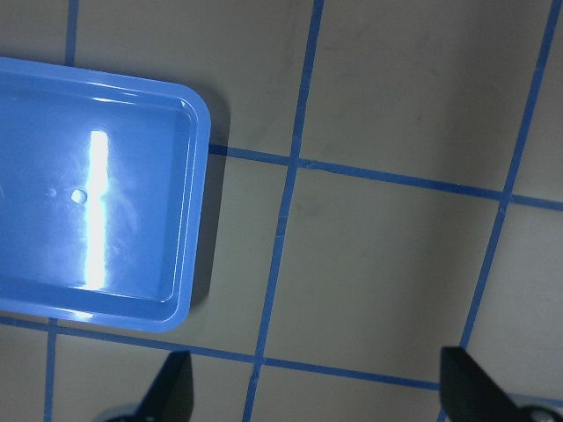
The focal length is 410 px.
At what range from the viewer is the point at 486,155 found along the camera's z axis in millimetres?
439

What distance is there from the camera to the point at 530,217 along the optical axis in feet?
1.487

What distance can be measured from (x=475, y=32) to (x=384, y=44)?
9.2 cm

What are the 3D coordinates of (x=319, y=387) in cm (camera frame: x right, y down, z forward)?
(4.4, 21.5, 49.8)

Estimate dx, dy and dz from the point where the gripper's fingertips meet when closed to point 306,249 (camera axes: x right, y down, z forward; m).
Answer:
(0.014, -0.015, 0.301)

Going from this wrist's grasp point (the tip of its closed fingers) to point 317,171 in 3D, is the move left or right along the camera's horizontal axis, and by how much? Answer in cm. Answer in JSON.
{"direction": "right", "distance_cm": 2.5}

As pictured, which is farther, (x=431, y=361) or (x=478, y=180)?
(x=431, y=361)

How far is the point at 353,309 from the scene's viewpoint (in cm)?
47.7

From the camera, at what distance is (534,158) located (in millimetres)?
439

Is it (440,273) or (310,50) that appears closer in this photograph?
(310,50)

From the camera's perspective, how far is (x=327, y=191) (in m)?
0.447

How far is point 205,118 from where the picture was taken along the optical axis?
0.401 meters

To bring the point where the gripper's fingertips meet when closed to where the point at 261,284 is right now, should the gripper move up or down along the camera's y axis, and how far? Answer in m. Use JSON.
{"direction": "down", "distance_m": 0.027}

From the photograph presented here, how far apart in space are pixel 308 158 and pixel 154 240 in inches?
7.61

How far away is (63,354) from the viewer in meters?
0.489

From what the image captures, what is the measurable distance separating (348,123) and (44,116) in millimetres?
320

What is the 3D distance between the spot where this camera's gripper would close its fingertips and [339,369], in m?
0.363

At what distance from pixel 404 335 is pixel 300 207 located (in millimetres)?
198

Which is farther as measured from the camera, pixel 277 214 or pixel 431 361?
pixel 431 361

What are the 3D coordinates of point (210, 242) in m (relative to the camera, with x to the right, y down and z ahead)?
(-0.082, 0.035, 0.459)

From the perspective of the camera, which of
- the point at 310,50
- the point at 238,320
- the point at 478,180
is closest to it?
the point at 310,50

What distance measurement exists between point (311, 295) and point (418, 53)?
0.936 ft

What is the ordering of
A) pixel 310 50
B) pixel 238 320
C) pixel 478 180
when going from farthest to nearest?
pixel 238 320 → pixel 478 180 → pixel 310 50

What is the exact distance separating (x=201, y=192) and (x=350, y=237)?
172 millimetres

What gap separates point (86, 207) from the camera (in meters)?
0.449

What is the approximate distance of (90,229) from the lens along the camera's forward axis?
45.4 cm

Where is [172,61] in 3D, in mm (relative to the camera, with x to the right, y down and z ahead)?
(-113, -154, 419)
